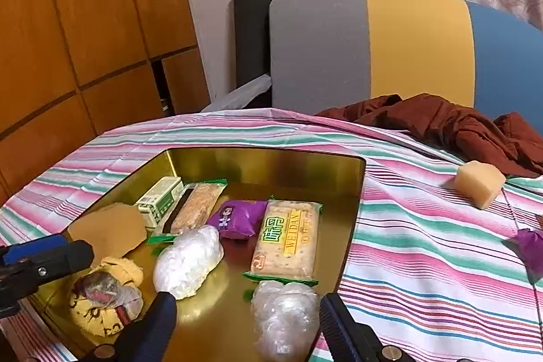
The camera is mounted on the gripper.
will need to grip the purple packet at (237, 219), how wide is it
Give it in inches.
I'd put it at 2.0 inches.
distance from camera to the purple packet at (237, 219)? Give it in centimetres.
It's 26.3 centimetres away.
